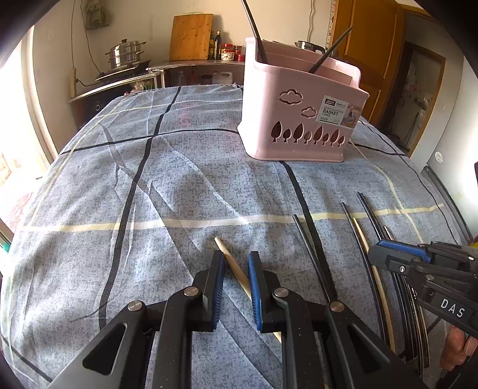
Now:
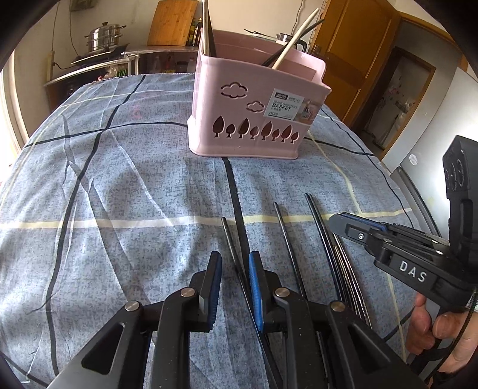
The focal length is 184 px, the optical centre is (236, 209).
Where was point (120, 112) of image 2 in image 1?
[167, 120]
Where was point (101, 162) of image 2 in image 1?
[157, 166]
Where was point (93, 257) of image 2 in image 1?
[161, 256]
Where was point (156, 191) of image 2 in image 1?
[225, 192]
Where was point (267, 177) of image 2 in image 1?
[324, 178]
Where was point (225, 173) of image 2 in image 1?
[287, 175]
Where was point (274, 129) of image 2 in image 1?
[324, 133]
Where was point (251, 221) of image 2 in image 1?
[319, 218]
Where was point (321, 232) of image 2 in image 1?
[375, 227]
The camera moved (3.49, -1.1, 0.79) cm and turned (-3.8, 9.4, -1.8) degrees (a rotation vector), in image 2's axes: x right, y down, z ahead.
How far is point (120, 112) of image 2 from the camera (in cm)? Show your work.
In image 1: (167, 120)
Lens distortion: too large to triangulate
Depth by eye ~ 21.5 cm
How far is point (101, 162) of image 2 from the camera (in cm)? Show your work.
In image 1: (157, 166)
Lens distortion: too large to triangulate
Depth by eye ~ 15.5 cm
